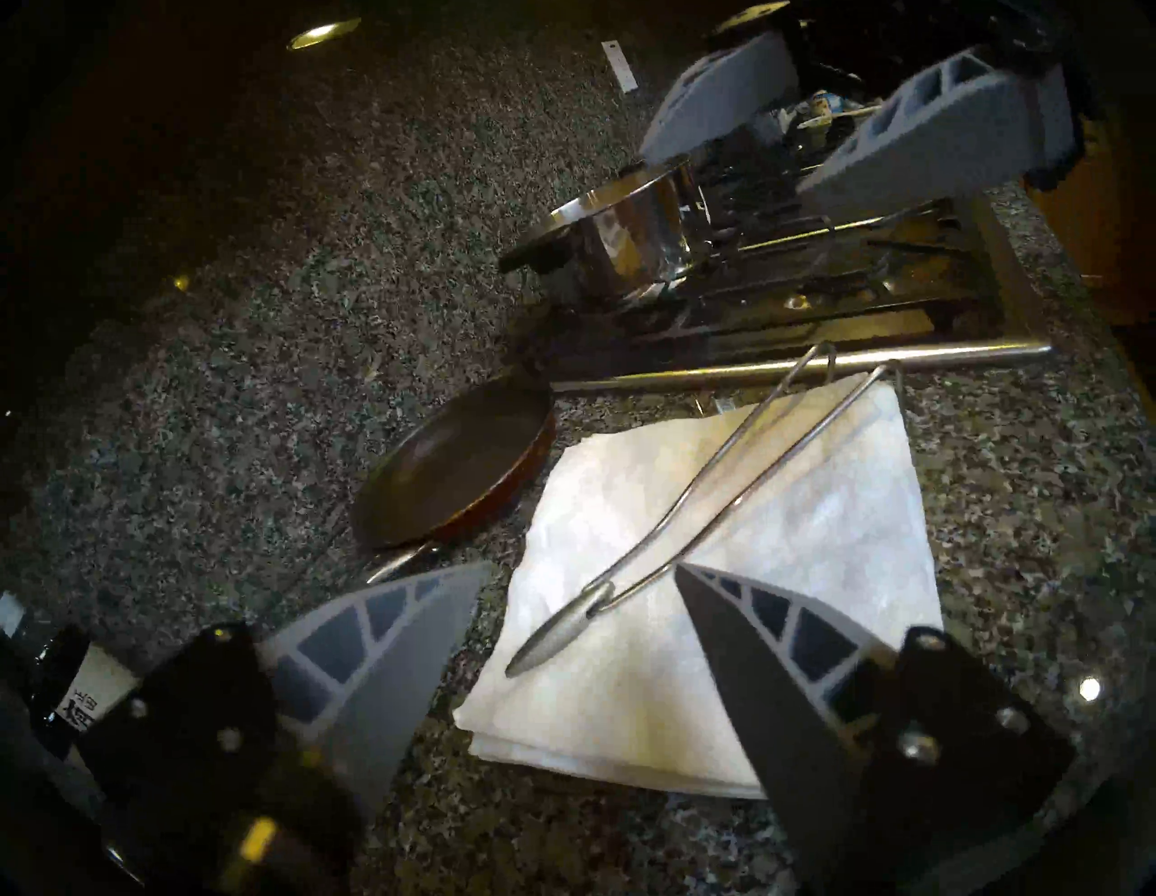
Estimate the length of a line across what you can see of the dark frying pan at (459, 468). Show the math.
Real size ≈ 19.7 cm
Edges: (364, 546), (550, 394)
Apparent size = sqrt((550 - 364)^2 + (546 - 394)^2) = 240 px
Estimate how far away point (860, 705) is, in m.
0.060
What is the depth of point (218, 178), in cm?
33.9
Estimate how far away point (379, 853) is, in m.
0.175
